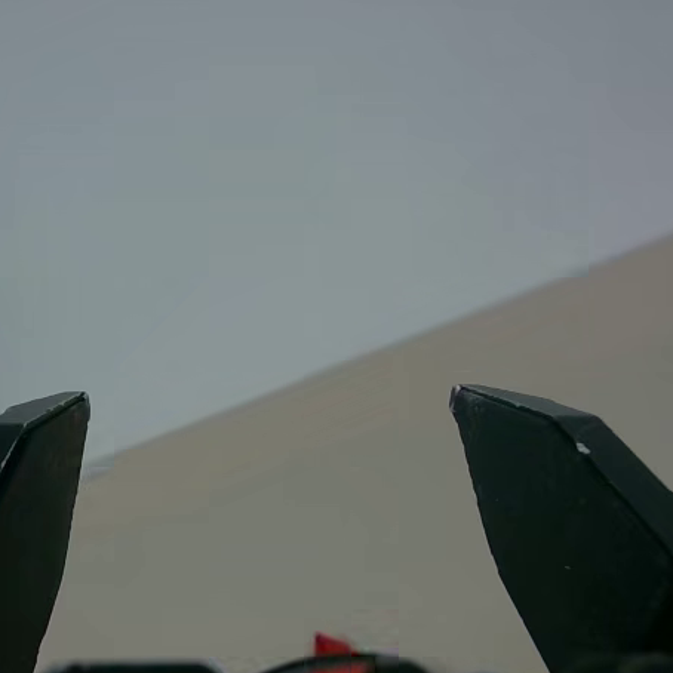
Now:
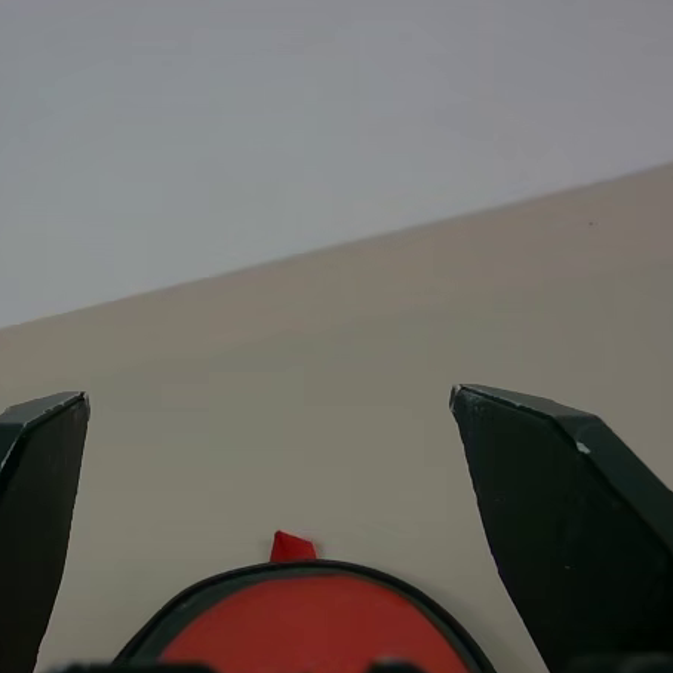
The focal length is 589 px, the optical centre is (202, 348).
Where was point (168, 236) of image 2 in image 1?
[208, 364]
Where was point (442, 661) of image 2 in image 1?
out of view
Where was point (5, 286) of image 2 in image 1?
hidden
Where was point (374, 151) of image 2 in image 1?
[379, 267]
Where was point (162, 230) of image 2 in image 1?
[202, 359]
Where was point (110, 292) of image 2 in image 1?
[163, 420]
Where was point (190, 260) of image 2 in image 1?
[231, 382]
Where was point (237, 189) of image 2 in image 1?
[263, 315]
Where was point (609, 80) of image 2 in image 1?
[577, 179]
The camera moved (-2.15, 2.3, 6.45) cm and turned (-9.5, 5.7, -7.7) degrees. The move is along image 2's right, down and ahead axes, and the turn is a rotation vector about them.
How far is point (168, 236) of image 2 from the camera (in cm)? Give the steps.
In image 1: (208, 364)
Lens distortion: small
Corrected for the turn = (208, 364) rotated by (9.5, -5.7, 7.7) degrees = (153, 263)
Disparity in y = 263 − 236 = 27 px
Pixels from centre = 263 − 348 = -85 px
Depth = (focal length × move down − pixels from centre × move ahead) / disparity = (589 × 2.3 − (-85) × 6.45) / 27 = (1354.7 − (-548.25)) / 27 = 1902.95 / 27 = 70.5 cm
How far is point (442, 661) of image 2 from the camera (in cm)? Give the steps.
In image 1: out of view, so can't triangulate
Estimated depth ≈ 19.7 cm
